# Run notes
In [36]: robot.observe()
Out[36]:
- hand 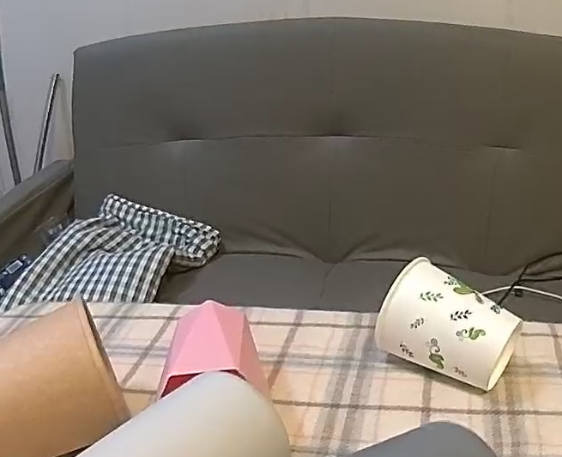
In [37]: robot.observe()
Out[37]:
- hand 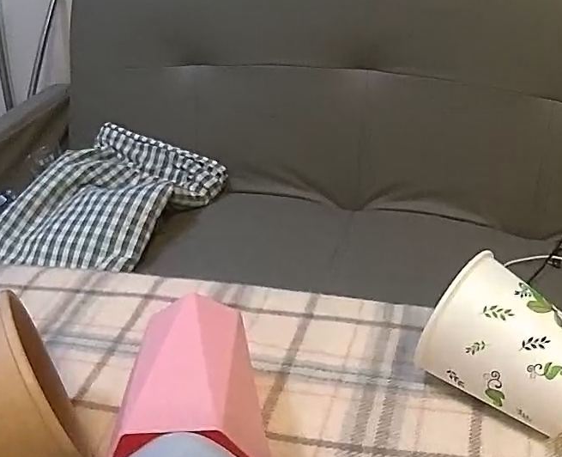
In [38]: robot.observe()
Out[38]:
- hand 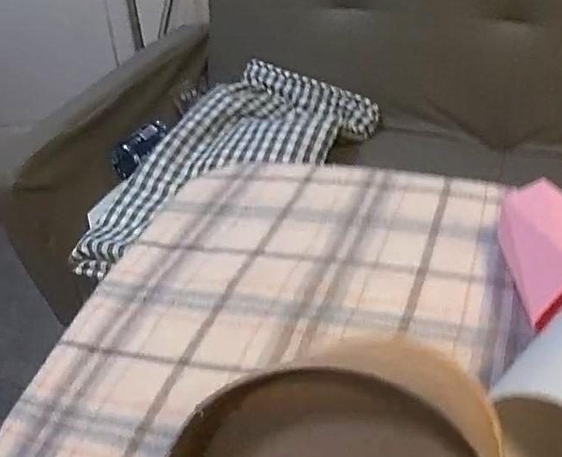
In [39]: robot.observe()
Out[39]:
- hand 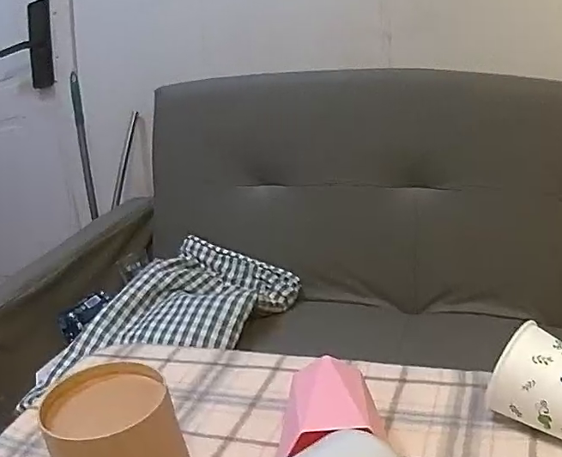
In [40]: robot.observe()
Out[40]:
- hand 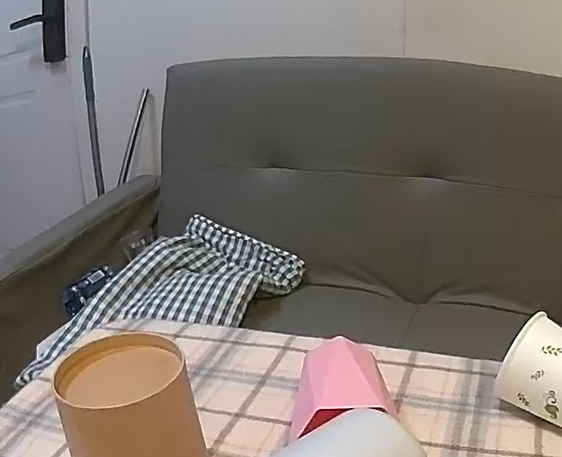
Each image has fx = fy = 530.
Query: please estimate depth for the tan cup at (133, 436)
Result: The camera is 23.5 cm from the tan cup at (133, 436).
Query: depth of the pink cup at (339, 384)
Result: The depth is 28.5 cm.
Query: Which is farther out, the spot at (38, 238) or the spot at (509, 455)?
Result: The spot at (38, 238) sits farther back.
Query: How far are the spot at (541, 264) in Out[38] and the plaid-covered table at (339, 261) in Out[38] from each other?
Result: My estimate is 12.3 cm.
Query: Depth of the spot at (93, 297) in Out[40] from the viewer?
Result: Somewhere near 86.8 cm.
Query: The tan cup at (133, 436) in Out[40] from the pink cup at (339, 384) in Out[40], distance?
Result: About 11.8 cm, straight-line.
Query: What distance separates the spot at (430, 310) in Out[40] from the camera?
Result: Looks like 92.4 cm.
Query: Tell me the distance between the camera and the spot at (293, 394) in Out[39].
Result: About 31.9 cm.
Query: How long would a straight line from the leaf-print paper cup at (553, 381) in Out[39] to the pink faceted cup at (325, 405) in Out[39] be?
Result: They're about 15.1 cm apart.
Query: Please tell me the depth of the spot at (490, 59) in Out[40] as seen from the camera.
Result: 94.6 cm or so.
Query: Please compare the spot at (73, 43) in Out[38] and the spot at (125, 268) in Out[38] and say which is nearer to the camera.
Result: It's the spot at (125, 268) in Out[38].
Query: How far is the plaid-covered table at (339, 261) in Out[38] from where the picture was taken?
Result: 31.4 cm from the camera.
